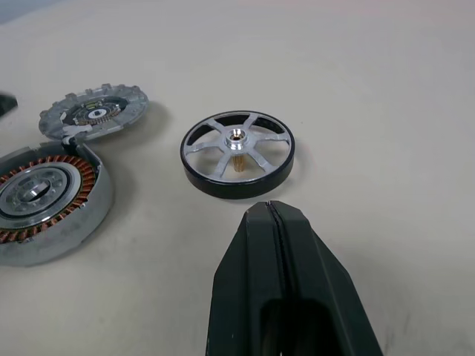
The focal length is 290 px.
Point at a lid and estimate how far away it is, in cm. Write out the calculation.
Location: (91, 114)
Opposite edges: (39, 127), (147, 98)
Apparent span = √((147 - 39)² + (127 - 98)²) = 112 px
Actual span ≈ 9.3 cm
Depth = focal length × actual span / apparent span = 290 × 9.3 / 112 = 24.1 cm
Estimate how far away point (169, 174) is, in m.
0.24
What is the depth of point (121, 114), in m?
0.25
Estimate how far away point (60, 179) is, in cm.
20.7
